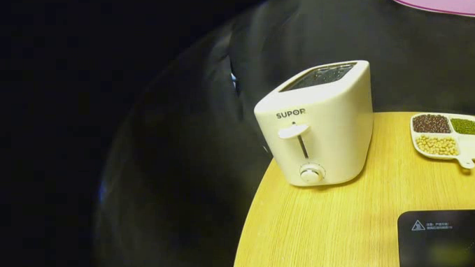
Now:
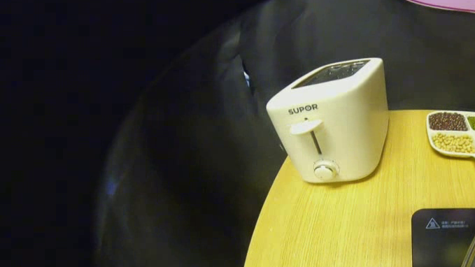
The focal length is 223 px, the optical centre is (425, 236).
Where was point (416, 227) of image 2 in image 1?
[402, 229]
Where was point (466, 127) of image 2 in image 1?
[449, 129]
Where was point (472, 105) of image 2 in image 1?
[456, 107]
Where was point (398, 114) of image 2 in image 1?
[382, 116]
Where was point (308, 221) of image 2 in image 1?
[295, 224]
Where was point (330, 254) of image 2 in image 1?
[318, 257]
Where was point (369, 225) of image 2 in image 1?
[356, 227]
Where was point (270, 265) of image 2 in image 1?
out of view
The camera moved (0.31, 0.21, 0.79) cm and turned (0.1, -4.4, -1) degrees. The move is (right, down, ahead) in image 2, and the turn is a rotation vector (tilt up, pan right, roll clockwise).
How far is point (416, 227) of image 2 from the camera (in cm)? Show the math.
Match in image 1: (402, 229)
Lens distortion: small
Without the rotation = (402, 229) rotated by (-0.1, 4.4, 1) degrees = (419, 229)
Shift in x = 419 - 416 = 3 px, too small to triangulate
Estimated depth: about 24.1 cm
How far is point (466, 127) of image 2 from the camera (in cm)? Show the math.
Match in image 1: (449, 129)
Lens distortion: too large to triangulate
Estimated depth: about 36.8 cm
